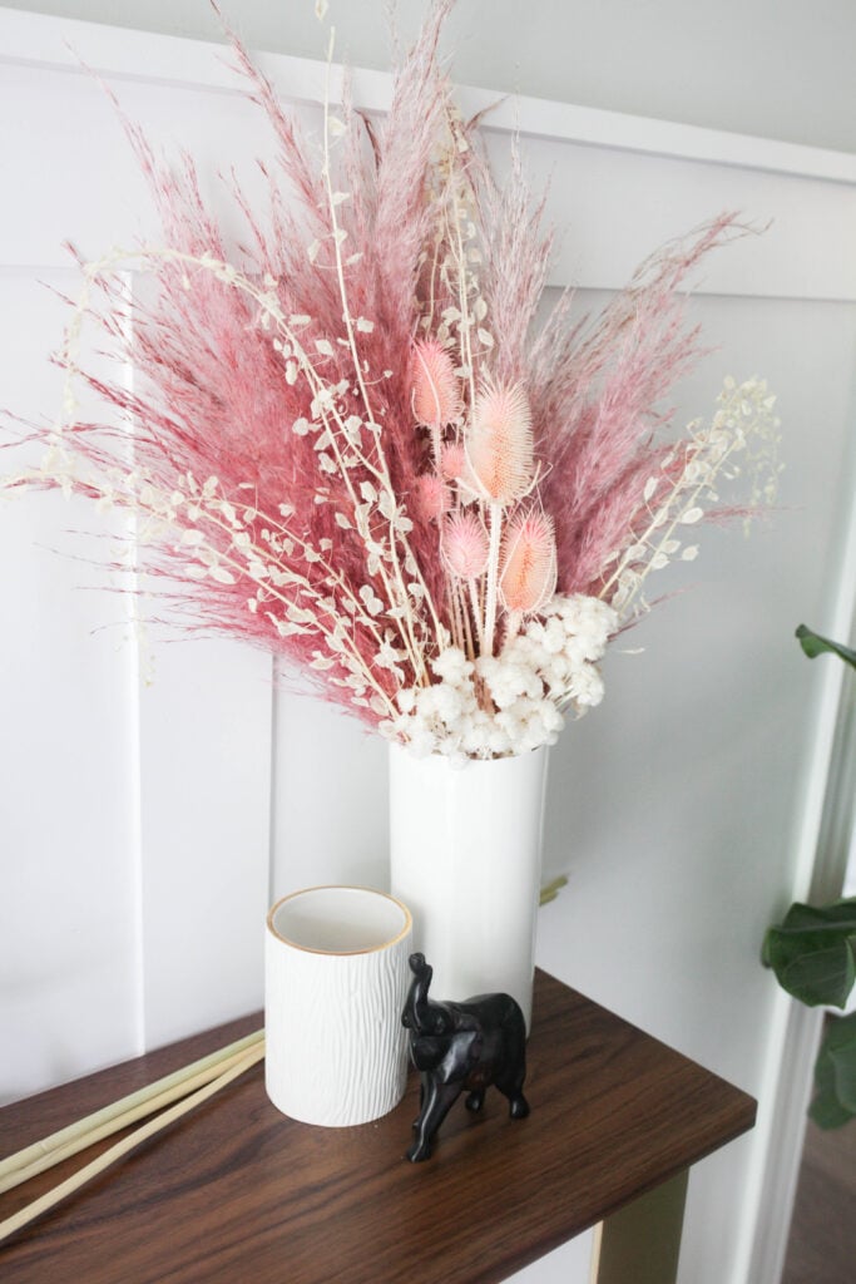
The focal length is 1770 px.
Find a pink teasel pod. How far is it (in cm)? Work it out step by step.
Location: (500, 443)
Edge pixels: (500, 384), (500, 503)
Apparent span = 503 − 384 = 119 px
Physical span ≈ 7.9 cm
Depth = focal length × physical span / apparent span = 1770 × 7.9 / 119 = 117.5 cm
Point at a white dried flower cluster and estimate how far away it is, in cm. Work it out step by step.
Location: (698, 484)
Edge pixels: (610, 602), (770, 394)
Apparent span = √((770 − 610)² + (602 − 394)²) = 262 px
Physical span ≈ 19.6 cm
Depth = focal length × physical span / apparent span = 1770 × 19.6 / 262 = 132.4 cm
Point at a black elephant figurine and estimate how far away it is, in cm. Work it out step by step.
Location: (461, 1052)
Edge pixels: (422, 954), (425, 1157)
Apparent span = √((425 − 422)² + (1157 − 954)²) = 203 px
Physical span ≈ 14.1 cm
Depth = focal length × physical span / apparent span = 1770 × 14.1 / 203 = 122.9 cm
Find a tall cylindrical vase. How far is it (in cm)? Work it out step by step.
Location: (471, 868)
Edge pixels: (459, 768), (528, 1027)
Apparent span = √((528 − 459)² + (1027 − 768)²) = 268 px
Physical span ≈ 19.8 cm
Depth = focal length × physical span / apparent span = 1770 × 19.8 / 268 = 130.8 cm
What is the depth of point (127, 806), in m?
1.327
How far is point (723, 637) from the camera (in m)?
1.755
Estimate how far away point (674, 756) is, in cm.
175.4
